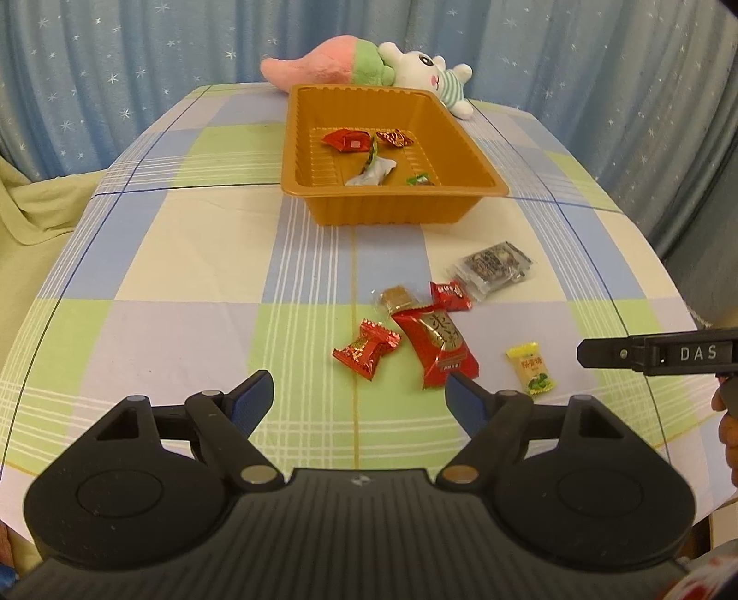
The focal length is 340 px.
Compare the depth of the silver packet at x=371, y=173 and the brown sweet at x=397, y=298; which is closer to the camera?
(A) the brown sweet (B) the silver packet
A

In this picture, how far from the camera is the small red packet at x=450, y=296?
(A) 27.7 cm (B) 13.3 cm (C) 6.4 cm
A

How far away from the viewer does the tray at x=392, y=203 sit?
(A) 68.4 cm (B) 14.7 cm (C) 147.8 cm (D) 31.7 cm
D

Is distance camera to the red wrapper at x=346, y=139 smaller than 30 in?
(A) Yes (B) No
A

